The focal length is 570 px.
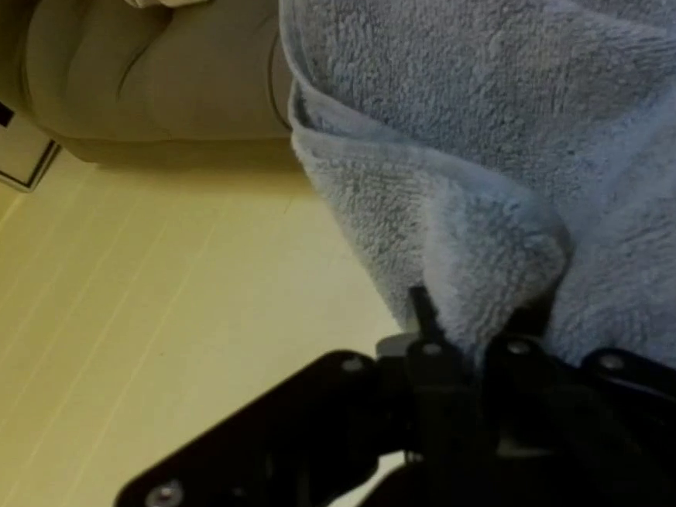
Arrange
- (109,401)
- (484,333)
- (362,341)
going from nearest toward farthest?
(484,333) < (362,341) < (109,401)

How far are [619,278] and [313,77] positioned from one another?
10.7 cm

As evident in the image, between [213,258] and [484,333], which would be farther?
[213,258]

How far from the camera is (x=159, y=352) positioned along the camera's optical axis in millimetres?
513

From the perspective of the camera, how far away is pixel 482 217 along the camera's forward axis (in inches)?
5.57

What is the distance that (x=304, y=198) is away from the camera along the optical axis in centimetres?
51.4

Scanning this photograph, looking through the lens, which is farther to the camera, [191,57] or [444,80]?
[191,57]

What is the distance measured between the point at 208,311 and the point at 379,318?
0.171 meters

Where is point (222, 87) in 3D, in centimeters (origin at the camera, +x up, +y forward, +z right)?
(11.9, 40.9, -8.3)

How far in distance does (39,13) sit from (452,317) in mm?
519

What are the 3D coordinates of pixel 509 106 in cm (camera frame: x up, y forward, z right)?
(4.5, 17.3, 5.2)

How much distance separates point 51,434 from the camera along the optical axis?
0.532 m

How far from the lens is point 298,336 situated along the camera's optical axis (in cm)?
44.5

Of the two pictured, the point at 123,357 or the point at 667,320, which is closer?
the point at 667,320

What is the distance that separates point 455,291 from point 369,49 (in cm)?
8.5

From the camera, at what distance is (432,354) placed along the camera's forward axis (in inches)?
4.92

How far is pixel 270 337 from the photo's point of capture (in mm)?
459

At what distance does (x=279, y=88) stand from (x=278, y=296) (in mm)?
174

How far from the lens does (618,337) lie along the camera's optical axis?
135 millimetres

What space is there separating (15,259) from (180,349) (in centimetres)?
36.4

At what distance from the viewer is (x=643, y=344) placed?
136mm

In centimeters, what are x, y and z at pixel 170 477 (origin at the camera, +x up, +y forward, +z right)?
(-3.5, 8.9, -2.6)

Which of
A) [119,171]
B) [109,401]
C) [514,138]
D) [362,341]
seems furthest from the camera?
[119,171]
